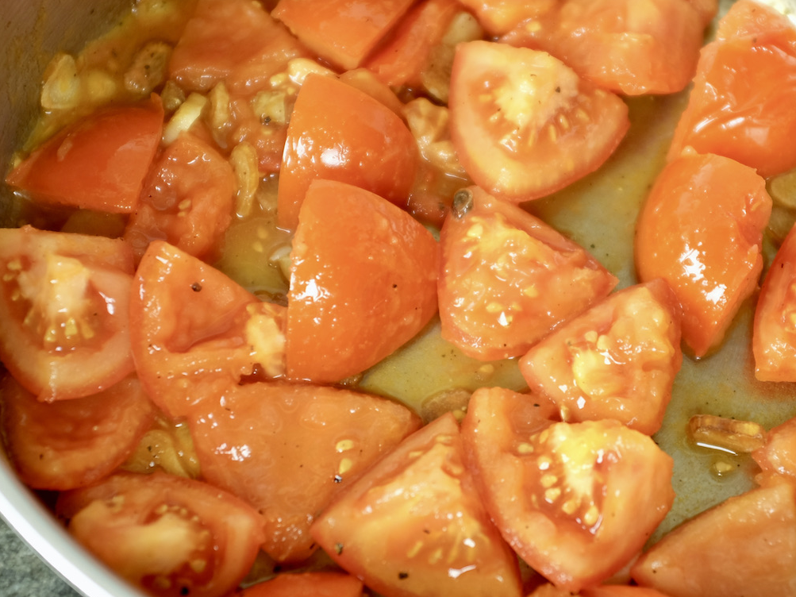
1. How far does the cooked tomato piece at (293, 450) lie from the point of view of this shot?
33.5 centimetres.
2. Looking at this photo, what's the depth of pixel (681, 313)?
Approximately 35.7 centimetres.
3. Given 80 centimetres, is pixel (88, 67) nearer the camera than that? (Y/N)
Y
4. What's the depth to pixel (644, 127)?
It's roughly 39.0 centimetres from the lens.
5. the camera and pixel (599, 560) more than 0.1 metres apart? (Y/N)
Y
